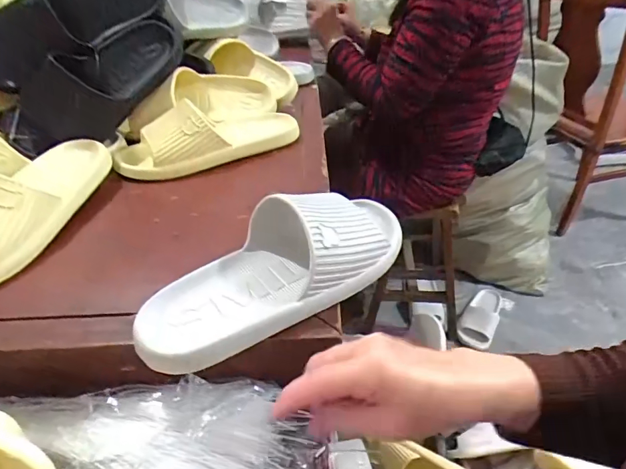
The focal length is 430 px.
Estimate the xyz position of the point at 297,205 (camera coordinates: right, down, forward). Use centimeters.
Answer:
(-1.4, -2.6, 38.8)

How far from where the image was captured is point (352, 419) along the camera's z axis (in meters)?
0.284

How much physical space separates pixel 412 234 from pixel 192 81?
3.466ft

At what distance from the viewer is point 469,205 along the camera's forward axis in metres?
1.504

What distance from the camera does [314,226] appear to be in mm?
374

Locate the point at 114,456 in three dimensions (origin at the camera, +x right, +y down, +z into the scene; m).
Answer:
(-0.157, 0.177, 0.345)

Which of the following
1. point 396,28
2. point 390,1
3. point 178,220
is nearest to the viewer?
point 178,220

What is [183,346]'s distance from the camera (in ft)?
1.078

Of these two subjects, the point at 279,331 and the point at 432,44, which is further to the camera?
the point at 432,44

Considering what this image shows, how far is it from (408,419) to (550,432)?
14.4cm

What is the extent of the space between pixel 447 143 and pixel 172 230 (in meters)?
0.785

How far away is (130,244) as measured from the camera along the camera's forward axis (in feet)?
1.533

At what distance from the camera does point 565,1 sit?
5.139ft

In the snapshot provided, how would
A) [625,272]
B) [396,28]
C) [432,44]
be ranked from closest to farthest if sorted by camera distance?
[432,44], [396,28], [625,272]

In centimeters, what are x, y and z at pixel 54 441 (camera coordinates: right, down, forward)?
(-21.2, 17.0, 35.6)

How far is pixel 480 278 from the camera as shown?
1.567 metres

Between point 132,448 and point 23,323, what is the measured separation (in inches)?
5.72

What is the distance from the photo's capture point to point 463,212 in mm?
1509

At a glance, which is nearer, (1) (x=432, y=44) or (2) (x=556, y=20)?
(1) (x=432, y=44)

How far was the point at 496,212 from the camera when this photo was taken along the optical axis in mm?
1491

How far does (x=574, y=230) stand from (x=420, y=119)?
1.220 m

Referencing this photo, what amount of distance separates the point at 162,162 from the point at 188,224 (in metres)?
0.126

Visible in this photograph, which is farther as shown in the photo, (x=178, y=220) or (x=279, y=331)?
(x=178, y=220)
